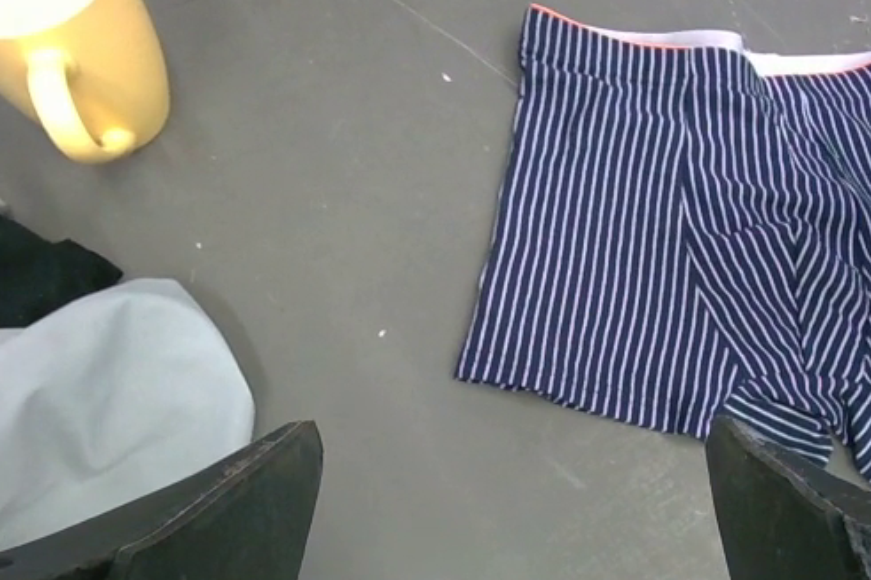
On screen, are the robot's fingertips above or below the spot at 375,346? In the photo, the robot's fingertips are below the spot at 375,346.
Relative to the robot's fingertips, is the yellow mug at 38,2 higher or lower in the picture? The yellow mug at 38,2 is higher in the picture.
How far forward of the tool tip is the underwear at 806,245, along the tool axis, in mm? 204 mm more.
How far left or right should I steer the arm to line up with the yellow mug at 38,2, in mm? About 190 mm left, I think.
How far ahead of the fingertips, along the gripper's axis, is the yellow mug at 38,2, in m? 0.199 m in the pointing direction.
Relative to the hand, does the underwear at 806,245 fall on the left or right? Easy: right.
